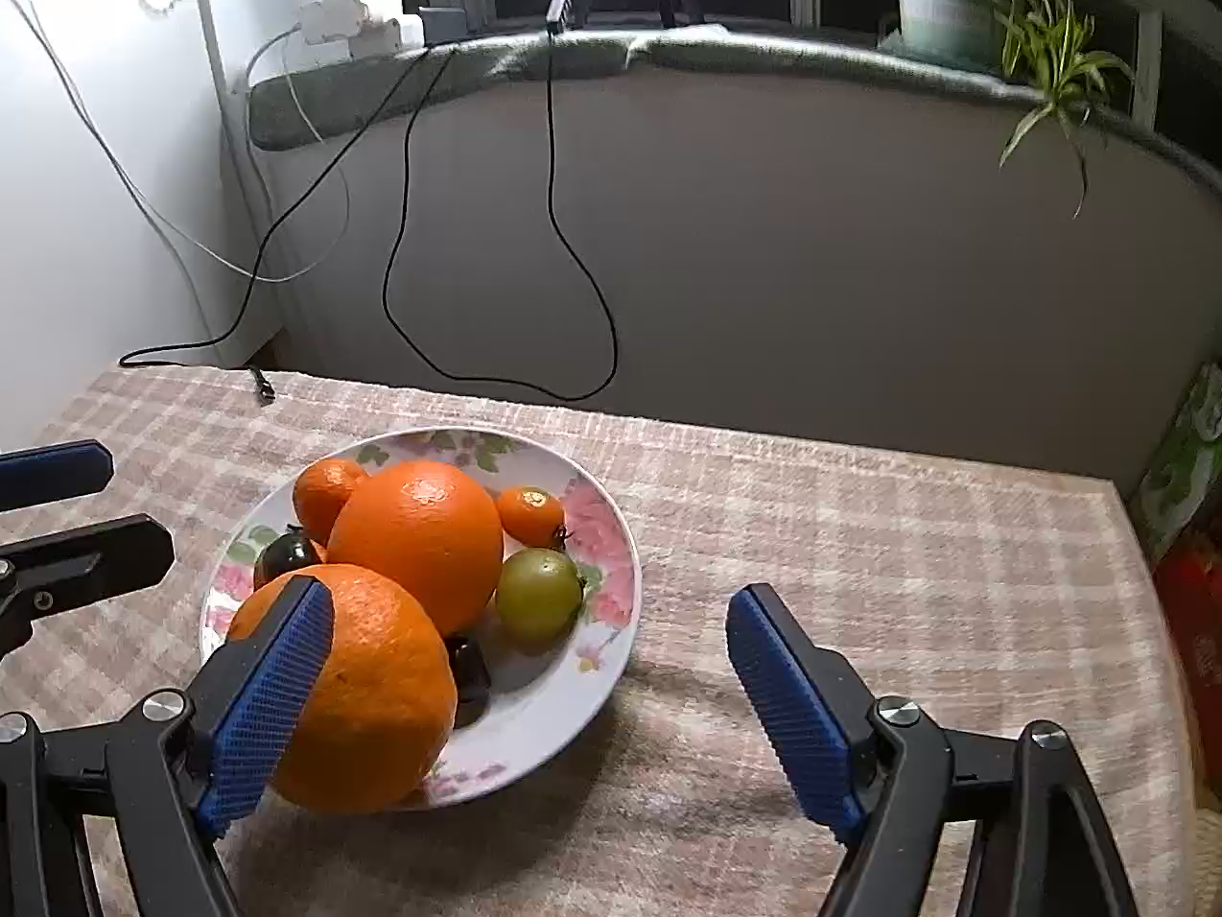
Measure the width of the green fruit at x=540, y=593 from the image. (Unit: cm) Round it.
3 centimetres
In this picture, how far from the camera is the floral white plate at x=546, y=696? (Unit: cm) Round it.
19 centimetres
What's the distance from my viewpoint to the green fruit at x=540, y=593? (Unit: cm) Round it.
21 centimetres
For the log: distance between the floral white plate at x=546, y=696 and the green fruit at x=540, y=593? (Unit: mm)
38 millimetres
